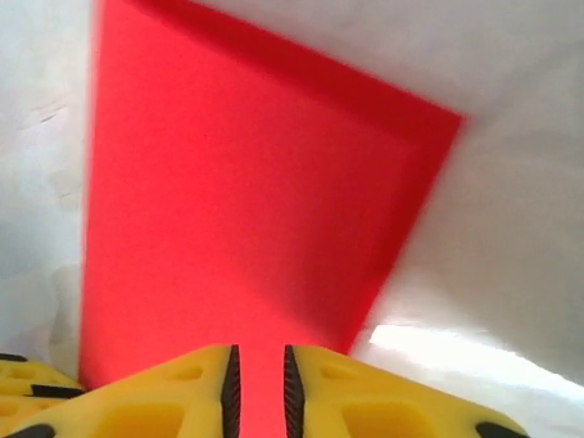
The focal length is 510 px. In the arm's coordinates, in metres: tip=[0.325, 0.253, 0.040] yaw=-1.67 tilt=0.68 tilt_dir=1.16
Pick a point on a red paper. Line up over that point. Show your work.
Red paper: pixel (263, 172)
Going straight down, the gripper lands at: (332, 311)
Error right in the picture ≈ -0.018 m
Error up in the picture ≈ 0.030 m
Picture right, in the arm's axes = (cos(yaw), sin(yaw)) = (cos(-1.67), sin(-1.67)) = (-0.099, -0.995)
Picture up, in the arm's axes = (-sin(yaw), cos(yaw)) = (0.995, -0.099)
Move = error right × picture right + error up × picture up = -0.018 × (-0.099, -0.995) + 0.030 × (0.995, -0.099) = (0.032, 0.015) m
Target = tip + move = (0.325, 0.253) + (0.032, 0.015) = (0.357, 0.268) m
Distance to move = √(0.032² + 0.015²) = 0.035 m
Lined up before moving (within 0.02 m)? 0.035 ≥ 0.02, so no
